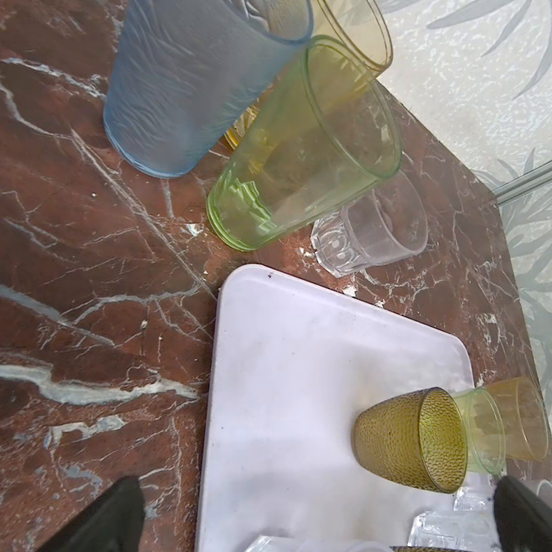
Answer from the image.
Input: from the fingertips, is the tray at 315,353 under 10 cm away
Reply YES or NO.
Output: NO
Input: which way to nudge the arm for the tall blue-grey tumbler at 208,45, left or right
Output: left
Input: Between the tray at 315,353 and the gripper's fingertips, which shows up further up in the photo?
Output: the tray at 315,353
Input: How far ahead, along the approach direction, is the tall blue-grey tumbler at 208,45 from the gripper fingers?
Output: 13.5 cm
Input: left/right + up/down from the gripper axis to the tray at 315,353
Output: left 0.5 cm / down 9.5 cm
